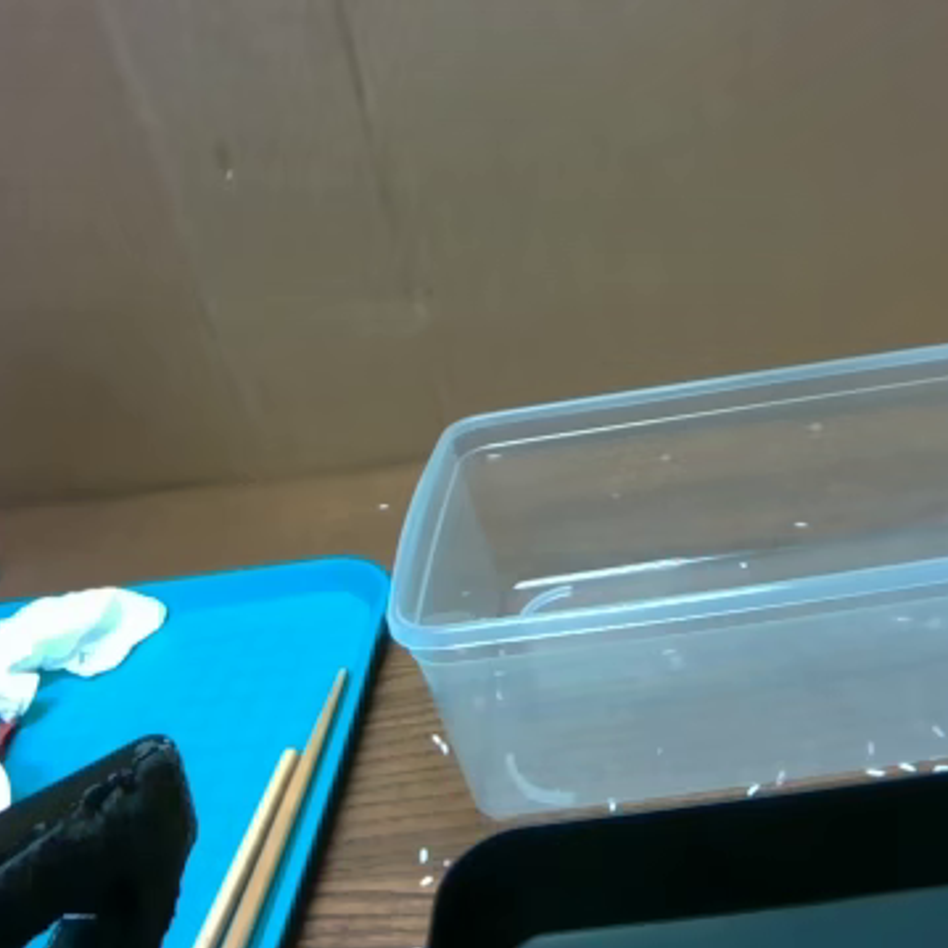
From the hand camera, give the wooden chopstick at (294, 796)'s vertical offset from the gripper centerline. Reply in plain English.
Shift 7.5 in down to line up.
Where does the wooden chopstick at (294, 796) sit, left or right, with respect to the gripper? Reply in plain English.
That's left.
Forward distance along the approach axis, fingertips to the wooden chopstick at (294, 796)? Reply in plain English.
Still 7.3 in.
